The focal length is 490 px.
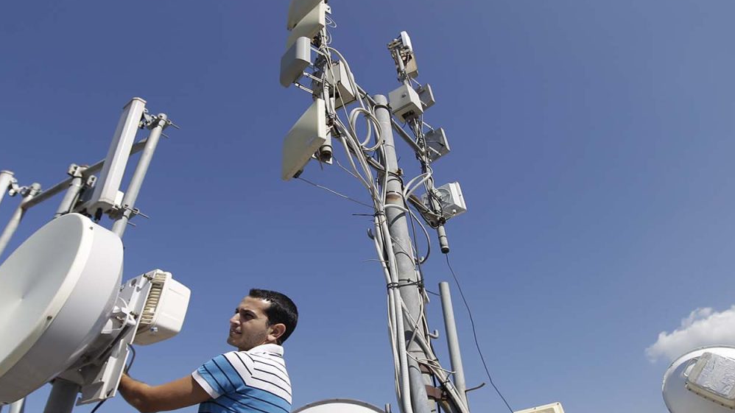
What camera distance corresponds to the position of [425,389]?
284 centimetres

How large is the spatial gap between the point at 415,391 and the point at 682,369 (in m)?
3.42

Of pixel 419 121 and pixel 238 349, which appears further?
pixel 419 121

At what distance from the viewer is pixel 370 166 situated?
12.8 feet

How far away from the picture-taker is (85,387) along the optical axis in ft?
6.12

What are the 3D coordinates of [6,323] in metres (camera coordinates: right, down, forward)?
(-1.28, 0.41, 1.73)

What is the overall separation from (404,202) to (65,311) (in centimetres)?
247

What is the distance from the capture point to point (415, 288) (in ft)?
10.7

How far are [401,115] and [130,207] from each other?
2.83 m

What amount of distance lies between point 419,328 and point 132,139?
7.28ft

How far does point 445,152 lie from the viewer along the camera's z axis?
535cm

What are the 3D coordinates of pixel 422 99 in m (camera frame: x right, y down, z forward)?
(0.61, -1.21, 5.55)

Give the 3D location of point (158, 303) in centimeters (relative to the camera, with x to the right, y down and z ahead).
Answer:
(-85, 40, 201)

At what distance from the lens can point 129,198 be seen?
3.55m

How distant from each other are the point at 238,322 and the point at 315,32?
317 centimetres

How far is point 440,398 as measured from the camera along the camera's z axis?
304 cm

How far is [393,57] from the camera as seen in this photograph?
19.0ft

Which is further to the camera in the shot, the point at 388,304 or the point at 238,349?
the point at 388,304

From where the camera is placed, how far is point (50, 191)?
17.9ft

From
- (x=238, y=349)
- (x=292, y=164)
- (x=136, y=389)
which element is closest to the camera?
(x=136, y=389)

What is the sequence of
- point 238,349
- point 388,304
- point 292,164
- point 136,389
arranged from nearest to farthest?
1. point 136,389
2. point 238,349
3. point 388,304
4. point 292,164

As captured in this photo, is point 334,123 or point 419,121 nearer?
point 334,123

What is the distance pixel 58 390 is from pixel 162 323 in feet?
1.42
